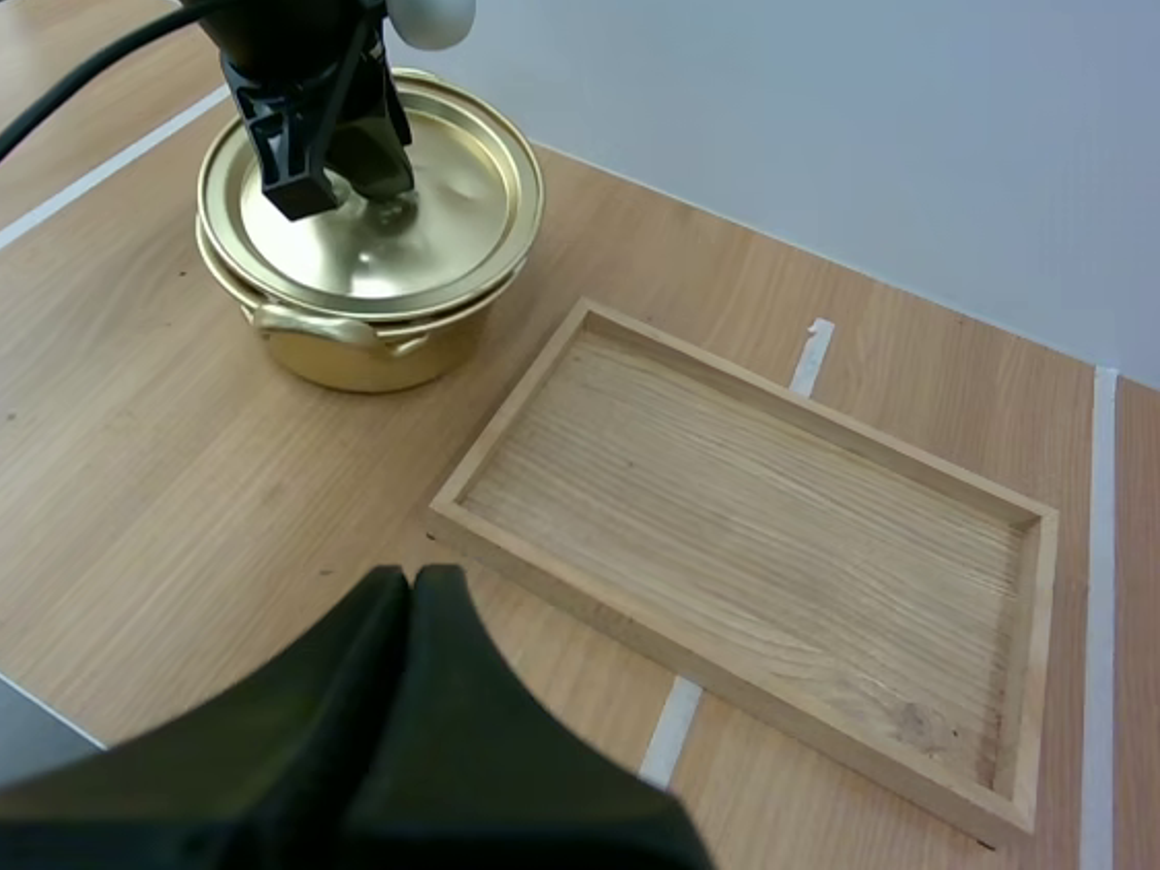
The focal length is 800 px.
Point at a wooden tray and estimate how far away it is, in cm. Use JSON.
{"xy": [748, 497], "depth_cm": 38.9}
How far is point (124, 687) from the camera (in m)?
0.31
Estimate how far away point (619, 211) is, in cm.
53.4
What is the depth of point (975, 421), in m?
0.45
